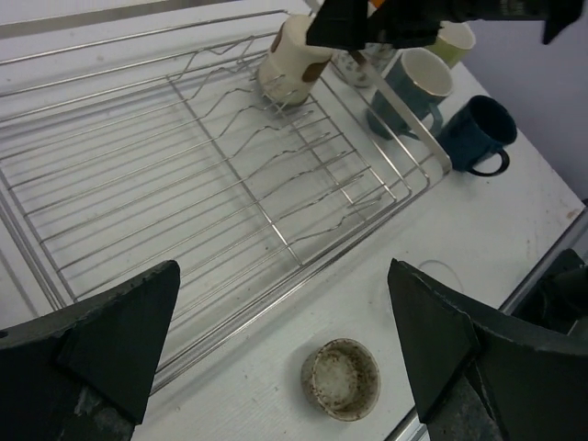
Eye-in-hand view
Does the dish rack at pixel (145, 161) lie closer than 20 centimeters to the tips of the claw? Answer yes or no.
no
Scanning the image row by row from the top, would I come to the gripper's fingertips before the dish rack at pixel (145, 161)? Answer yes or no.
No.
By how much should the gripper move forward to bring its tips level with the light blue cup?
The along-axis distance from the fingertips to the light blue cup works out to 39.3 centimeters.
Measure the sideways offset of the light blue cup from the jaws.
The left-right offset of the light blue cup with respect to the end effector is 17.5 centimeters right.
